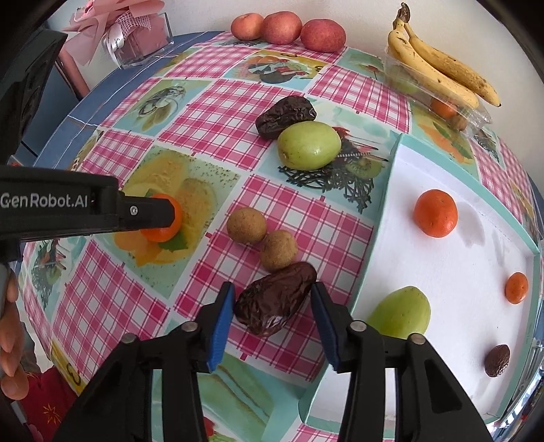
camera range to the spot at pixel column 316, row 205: 155 mm
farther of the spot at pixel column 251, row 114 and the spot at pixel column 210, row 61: the spot at pixel column 210, row 61
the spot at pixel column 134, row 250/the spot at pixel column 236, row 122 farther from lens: the spot at pixel column 236, row 122
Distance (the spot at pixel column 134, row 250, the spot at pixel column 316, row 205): 153 mm
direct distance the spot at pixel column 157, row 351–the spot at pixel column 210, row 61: 371 mm
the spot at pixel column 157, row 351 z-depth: 62 mm
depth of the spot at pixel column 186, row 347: 62 mm
